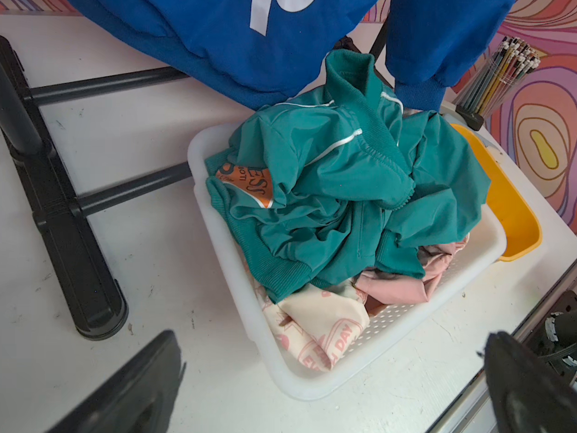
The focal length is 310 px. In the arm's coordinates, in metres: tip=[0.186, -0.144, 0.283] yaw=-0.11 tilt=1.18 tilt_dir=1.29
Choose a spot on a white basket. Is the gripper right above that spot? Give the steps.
White basket: at (295, 379)
Spot straight below the gripper: (220, 409)
Offset right in the picture: about 0.041 m
Offset up in the picture: about 0.013 m
Picture right, in the arm's axes = (cos(yaw), sin(yaw)) = (cos(-0.11), sin(-0.11)) = (0.994, -0.110)
Picture up, in the arm's axes = (-sin(yaw), cos(yaw)) = (0.110, 0.994)
Move = offset right * picture right + offset up * picture up = 0.041 * (0.994, -0.110) + 0.013 * (0.110, 0.994) = (0.042, 0.008) m
New position = tip + move = (0.186, -0.144) + (0.042, 0.008) = (0.228, -0.136) m
Distance to move = sqrt(0.042^2 + 0.008^2) = 0.043 m
Lined up (within 0.02 m)? 0.043 >= 0.02, so no
